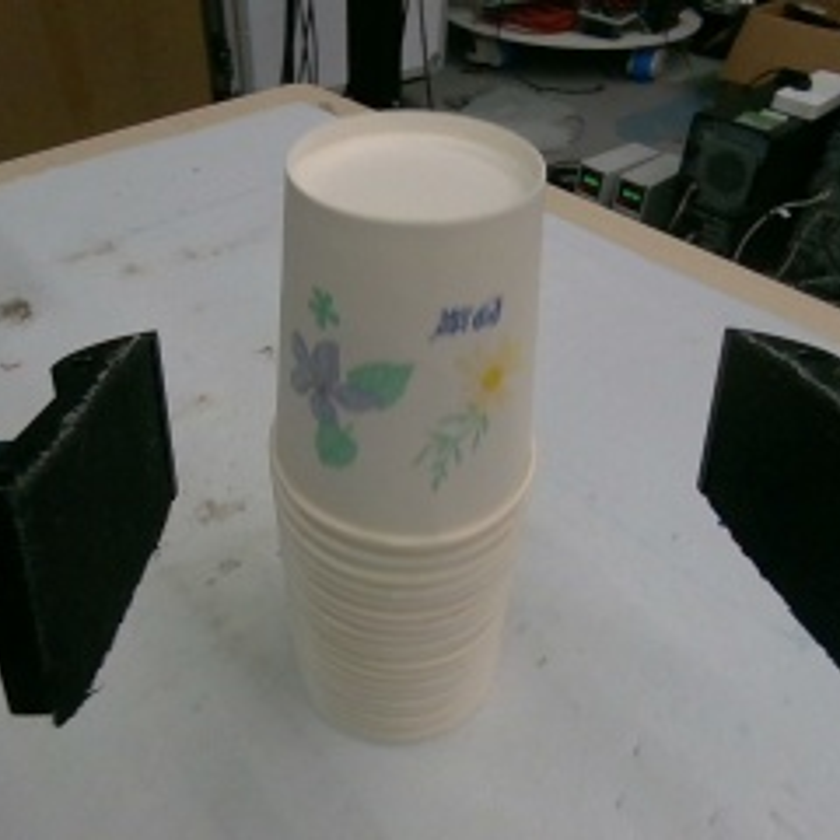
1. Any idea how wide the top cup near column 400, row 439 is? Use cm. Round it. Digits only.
5
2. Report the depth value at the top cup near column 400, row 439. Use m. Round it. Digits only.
0.16
